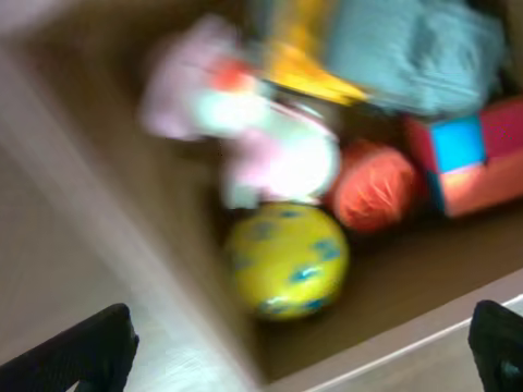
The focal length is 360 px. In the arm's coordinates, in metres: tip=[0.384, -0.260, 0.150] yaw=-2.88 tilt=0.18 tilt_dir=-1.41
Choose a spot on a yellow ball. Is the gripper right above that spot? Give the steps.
Yellow ball: pixel (287, 244)
Spot straight below the gripper: (302, 205)
Offset right in the picture ≈ -0.009 m
Offset up in the picture ≈ -0.016 m
Picture right, in the arm's axes = (cos(yaw), sin(yaw)) = (cos(-2.88), sin(-2.88)) = (-0.966, -0.259)
Picture up, in the arm's axes = (-sin(yaw), cos(yaw)) = (0.259, -0.966)
Move = offset right × picture right + offset up × picture up = -0.009 × (-0.966, -0.259) + (-0.016) × (0.259, -0.966) = (0.005, 0.018) m
Target = tip + move = (0.384, -0.260) + (0.005, 0.018) = (0.389, -0.242) m
Distance to move = √(0.005² + 0.018²) = 0.019 m
Lined up (within 0.02 m)? 0.019 < 0.02, so yes
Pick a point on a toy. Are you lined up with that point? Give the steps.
Toy: pixel (473, 150)
Spot straight below the gripper: (302, 205)
Offset right in the picture ≈ 0.088 m
Offset up in the picture ≈ 0.031 m
Picture right, in the arm's axes = (cos(yaw), sin(yaw)) = (cos(-2.88), sin(-2.88)) = (-0.966, -0.259)
Picture up, in the arm's axes = (-sin(yaw), cos(yaw)) = (0.259, -0.966)
Move = offset right × picture right + offset up × picture up = 0.088 × (-0.966, -0.259) + 0.031 × (0.259, -0.966) = (-0.077, -0.053) m
Target = tip + move = (0.384, -0.260) + (-0.077, -0.053) = (0.307, -0.313) m
Distance to move = √((-0.077)² + (-0.053)²) = 0.093 m
Lined up (within 0.02 m)? 0.093 ≥ 0.02, so no
